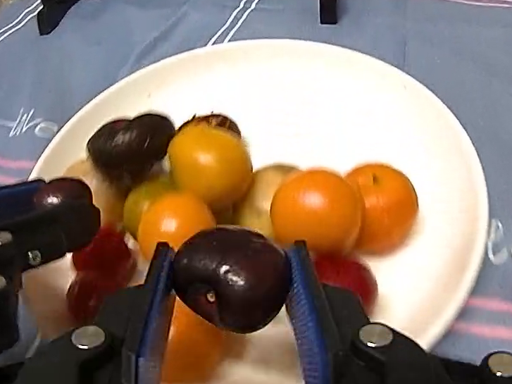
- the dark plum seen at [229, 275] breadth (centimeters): 3
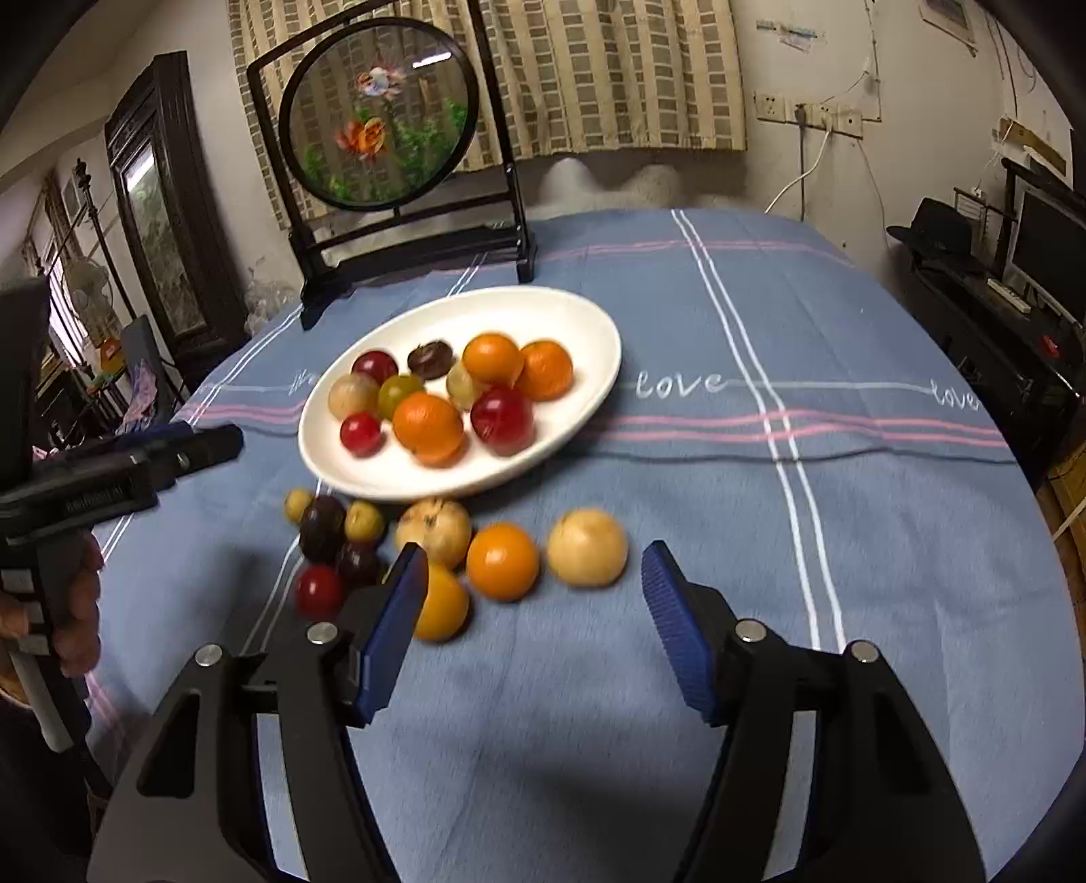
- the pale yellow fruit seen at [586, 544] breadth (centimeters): 4
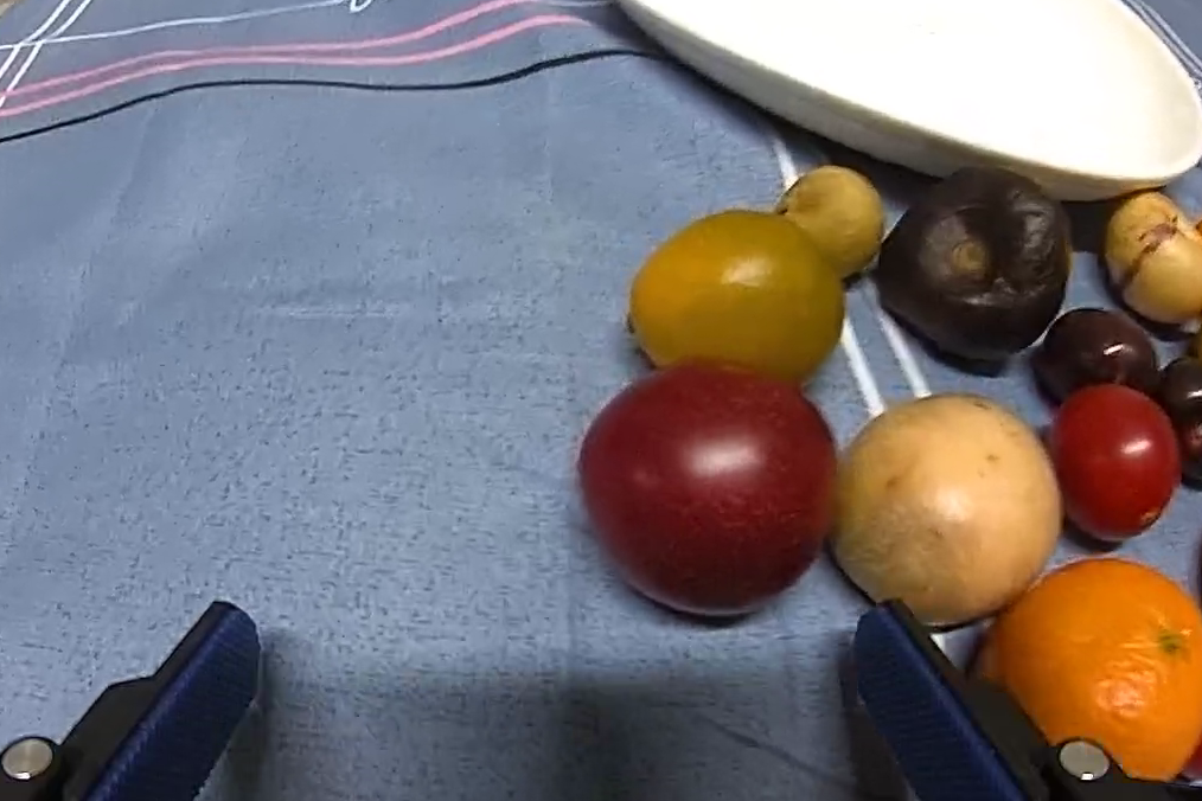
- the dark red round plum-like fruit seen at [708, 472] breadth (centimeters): 4
